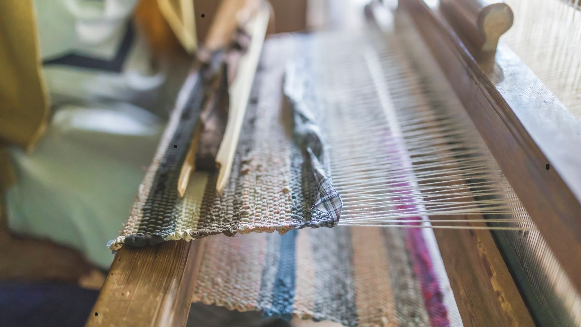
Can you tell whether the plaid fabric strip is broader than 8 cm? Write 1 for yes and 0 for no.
0
